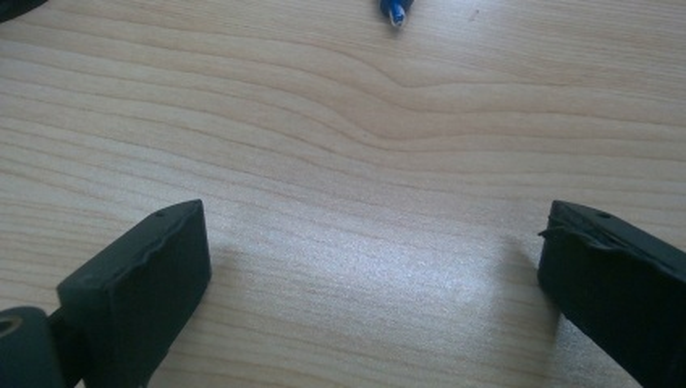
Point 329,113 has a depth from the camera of 12.3 centimeters.
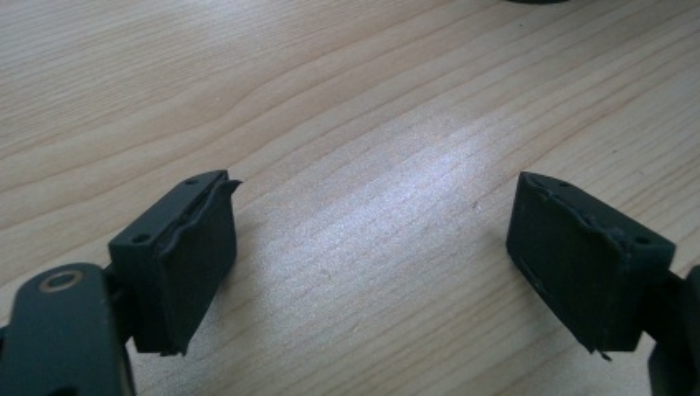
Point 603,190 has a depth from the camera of 11.3 centimeters.
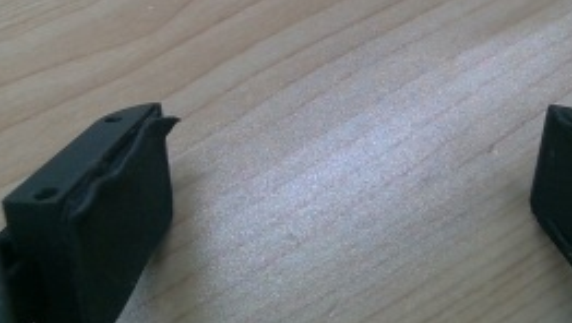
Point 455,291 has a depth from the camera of 9.6 centimeters.
